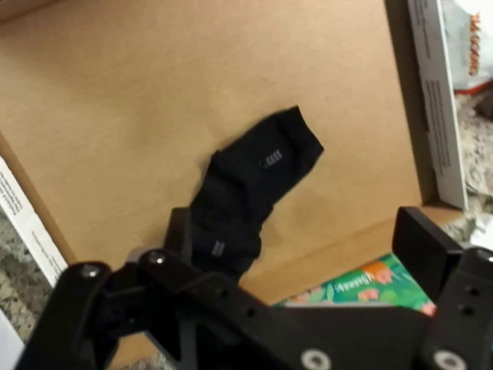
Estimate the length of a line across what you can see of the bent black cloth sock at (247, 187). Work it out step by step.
True size ~ 7.8 cm
Endpoints: (209, 163), (275, 204)
Size in pixels = sqrt((275 - 209)**2 + (204 - 163)**2) = 78 px
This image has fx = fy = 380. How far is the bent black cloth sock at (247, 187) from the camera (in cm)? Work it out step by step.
Depth = focal length * true size / size in pixels = 380 * 7.8 / 78 = 38.0 cm
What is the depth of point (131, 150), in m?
0.347
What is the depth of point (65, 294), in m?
0.097
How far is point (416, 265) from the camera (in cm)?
14.2
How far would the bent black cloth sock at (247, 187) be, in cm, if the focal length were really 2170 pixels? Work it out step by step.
Depth = focal length * true size / size in pixels = 2170 * 7.8 / 78 = 217.0 cm
